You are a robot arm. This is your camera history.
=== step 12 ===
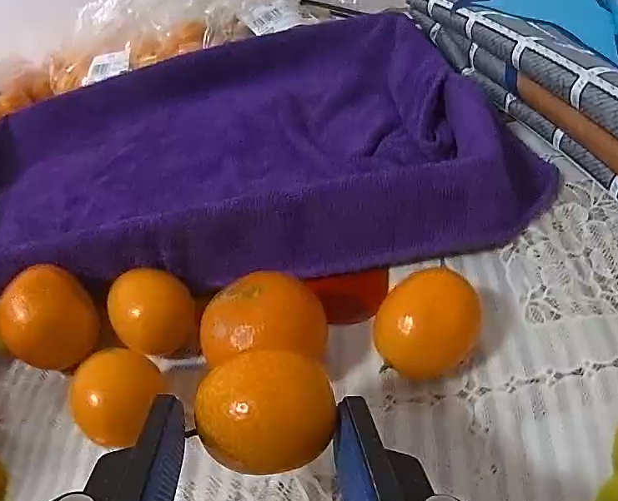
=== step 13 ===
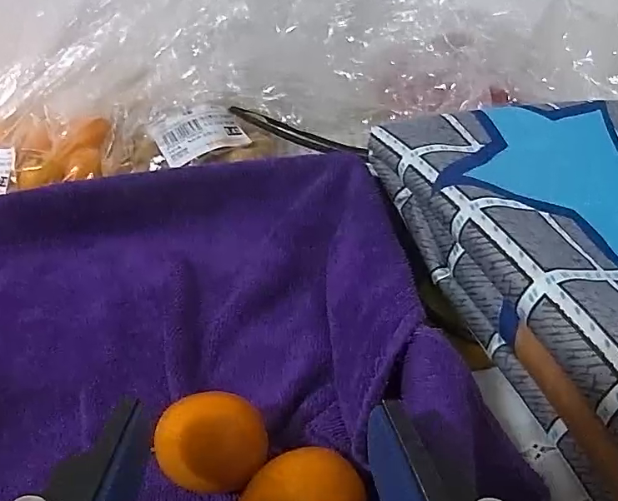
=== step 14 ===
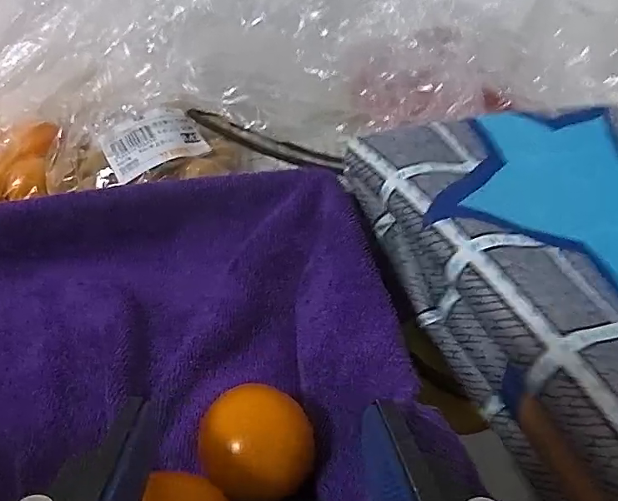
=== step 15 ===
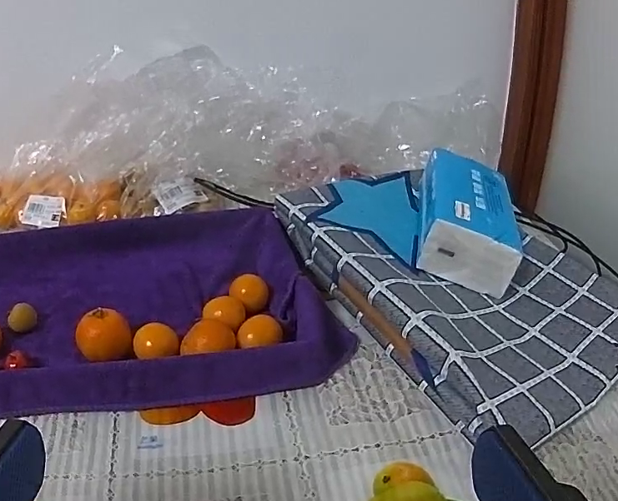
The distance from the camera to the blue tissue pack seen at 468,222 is 16.8 inches.
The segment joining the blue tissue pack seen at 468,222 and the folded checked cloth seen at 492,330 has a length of 3.7 inches.
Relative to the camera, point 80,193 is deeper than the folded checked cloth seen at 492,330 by 5.6 inches.
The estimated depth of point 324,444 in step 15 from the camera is 12.7 inches.
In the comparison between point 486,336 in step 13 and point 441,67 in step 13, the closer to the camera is point 486,336 in step 13.
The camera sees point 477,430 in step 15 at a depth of 12.4 inches.
